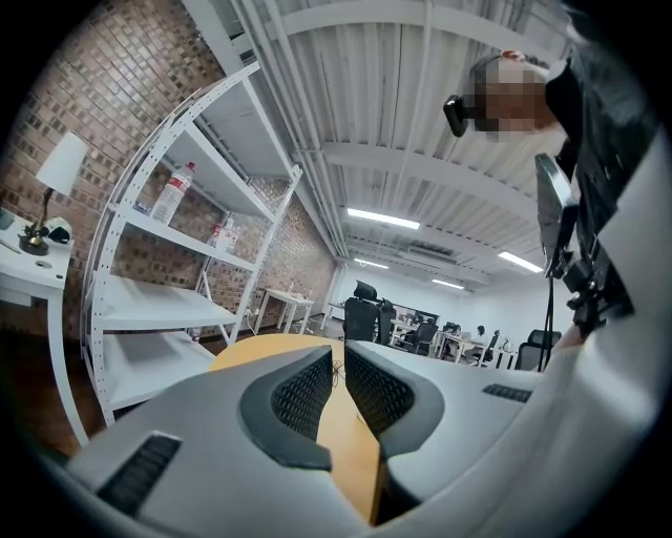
The z-distance from the camera to the point at (210, 154) is 0.5 meters.
The estimated depth of the point at (387, 125) from the camera is 1.4 meters.
The photo places the point at (322, 260) at a depth of 4.4 meters.
From the viewpoint of this photo, the point at (429, 230) is 3.0 meters away.
